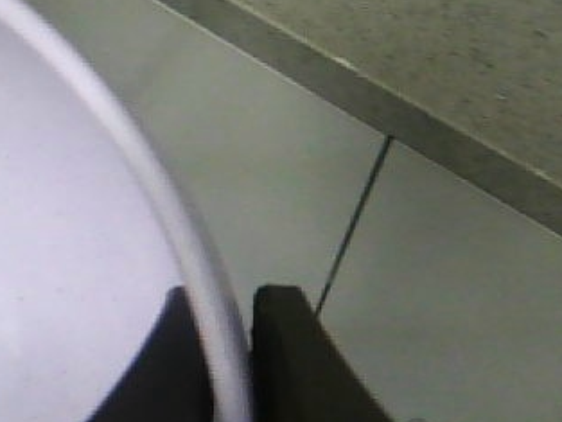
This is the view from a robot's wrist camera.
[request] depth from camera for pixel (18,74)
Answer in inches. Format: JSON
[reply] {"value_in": 5.1}
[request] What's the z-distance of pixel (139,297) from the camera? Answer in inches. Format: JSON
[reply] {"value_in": 5.5}
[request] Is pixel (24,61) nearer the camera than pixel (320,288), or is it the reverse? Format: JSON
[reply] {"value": "pixel (24,61)"}
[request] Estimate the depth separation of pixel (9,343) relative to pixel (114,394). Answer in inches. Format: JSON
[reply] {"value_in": 2.4}
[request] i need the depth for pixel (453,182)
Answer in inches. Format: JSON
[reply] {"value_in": 18.2}
